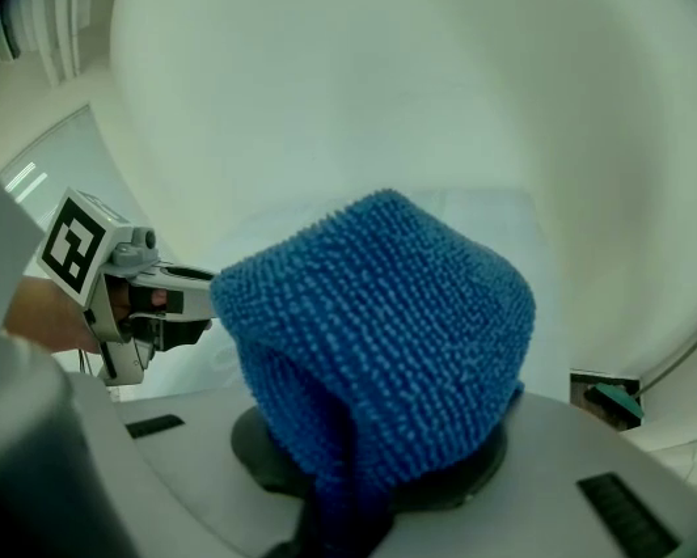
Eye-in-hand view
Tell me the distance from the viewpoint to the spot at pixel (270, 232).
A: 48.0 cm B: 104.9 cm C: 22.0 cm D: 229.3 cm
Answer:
A
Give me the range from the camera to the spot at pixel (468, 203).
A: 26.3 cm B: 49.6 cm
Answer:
A
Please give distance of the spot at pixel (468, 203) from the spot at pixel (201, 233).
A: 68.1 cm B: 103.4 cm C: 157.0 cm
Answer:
B
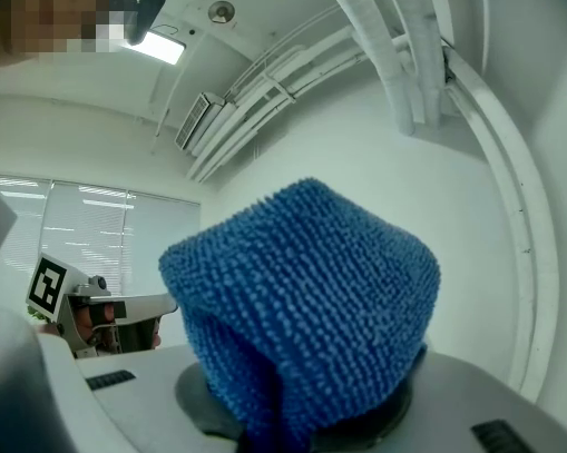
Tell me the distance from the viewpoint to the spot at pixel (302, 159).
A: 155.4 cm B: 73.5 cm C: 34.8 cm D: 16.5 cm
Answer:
A
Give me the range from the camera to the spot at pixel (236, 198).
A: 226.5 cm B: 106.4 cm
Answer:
A
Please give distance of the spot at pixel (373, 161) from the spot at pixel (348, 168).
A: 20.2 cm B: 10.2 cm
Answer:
A
